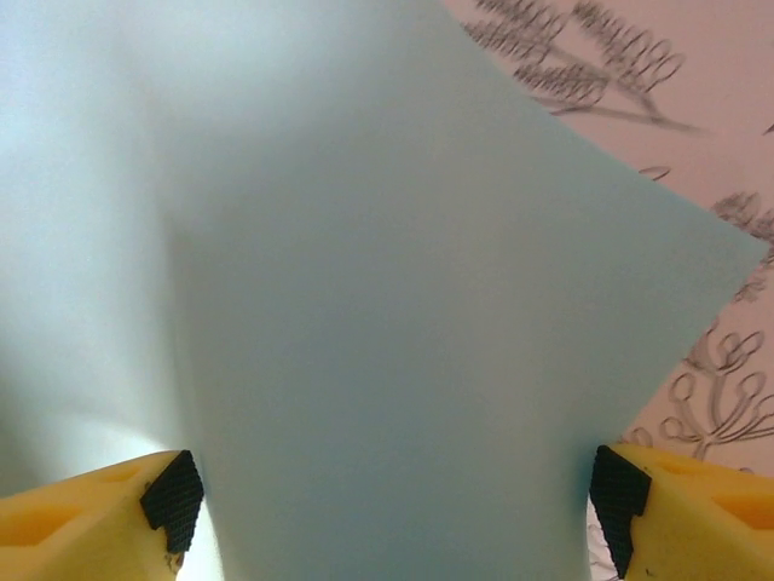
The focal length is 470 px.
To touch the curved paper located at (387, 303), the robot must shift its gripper zero centimetres left, three centimetres up and one centimetre forward.
